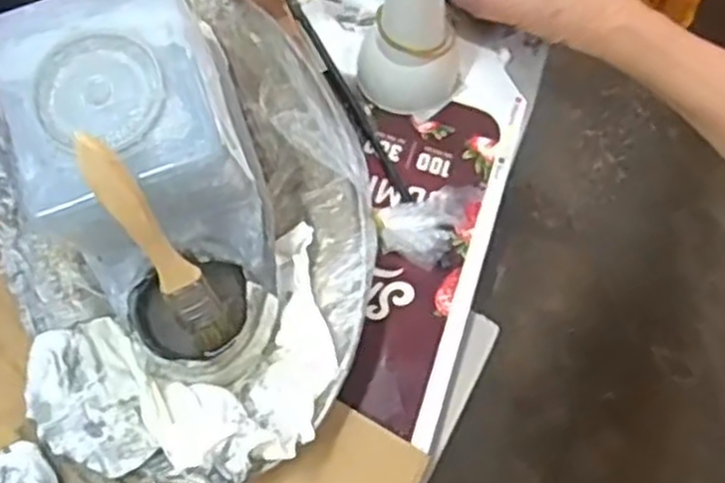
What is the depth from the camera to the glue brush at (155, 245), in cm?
37.8
